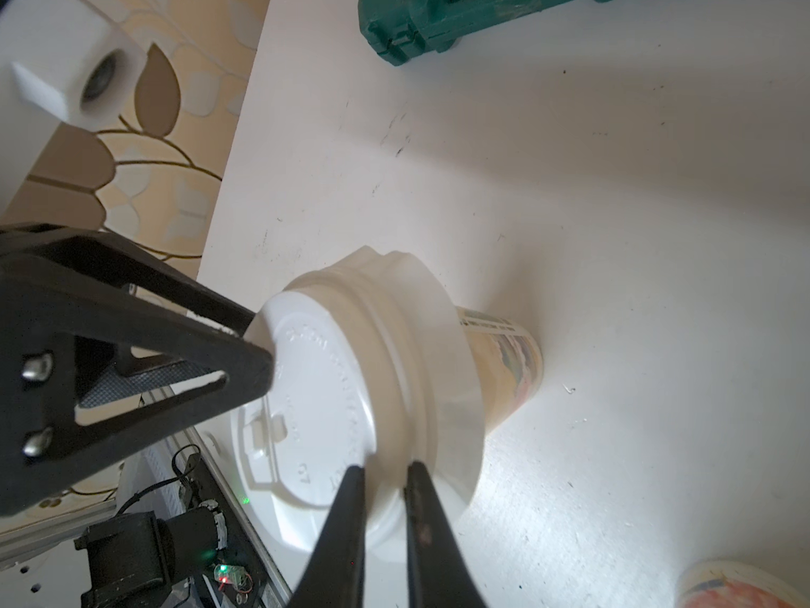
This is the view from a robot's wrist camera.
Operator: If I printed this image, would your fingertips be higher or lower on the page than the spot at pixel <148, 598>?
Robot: higher
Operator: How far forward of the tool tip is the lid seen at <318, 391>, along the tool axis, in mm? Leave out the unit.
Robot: 24
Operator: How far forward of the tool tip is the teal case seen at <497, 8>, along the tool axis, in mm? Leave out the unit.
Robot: 245
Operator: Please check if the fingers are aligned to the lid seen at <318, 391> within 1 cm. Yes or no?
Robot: no
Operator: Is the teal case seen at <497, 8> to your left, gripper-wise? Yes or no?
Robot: no
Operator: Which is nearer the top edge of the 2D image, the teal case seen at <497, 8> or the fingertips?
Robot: the teal case seen at <497, 8>
